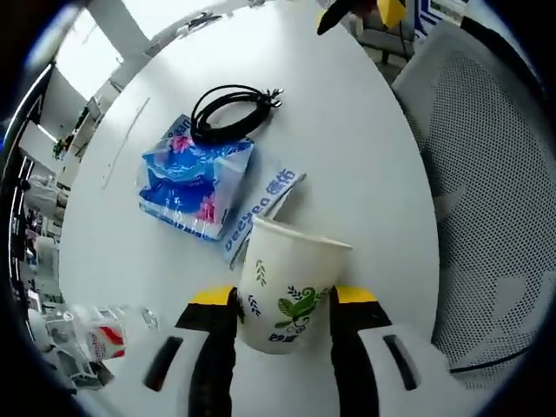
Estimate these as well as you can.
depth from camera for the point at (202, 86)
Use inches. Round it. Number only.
11
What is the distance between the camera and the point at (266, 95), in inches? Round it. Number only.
8
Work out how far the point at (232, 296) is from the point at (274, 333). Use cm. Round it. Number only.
3
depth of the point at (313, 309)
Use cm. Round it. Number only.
9
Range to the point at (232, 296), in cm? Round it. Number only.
10
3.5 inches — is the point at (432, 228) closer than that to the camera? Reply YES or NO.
NO
